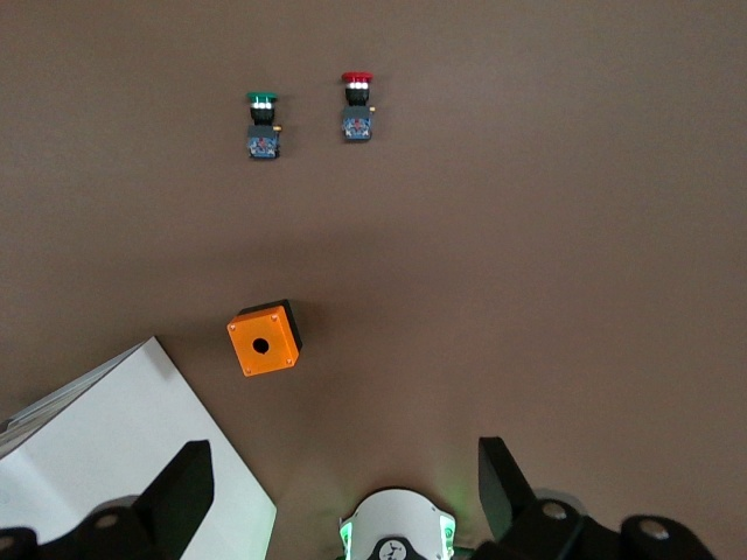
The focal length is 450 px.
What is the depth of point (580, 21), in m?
0.536
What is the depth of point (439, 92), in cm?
56.4
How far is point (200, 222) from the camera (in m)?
0.621
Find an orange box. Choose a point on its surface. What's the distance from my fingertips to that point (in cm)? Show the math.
Where the fingertips would meet: at (346, 446), depth ≈ 16.4 cm
Orange box: at (263, 331), depth ≈ 59.9 cm
Ahead = object depth − fingertip depth = 59.9 − 16.4 = 43.5 cm
Right of the fingertips ≈ -13.9 cm
Down from the fingertips ≈ 0.7 cm
Total distance = √(ahead² + right² + down²) = √(43.5² + (-13.9)² + 0.7²) = 45.7 cm
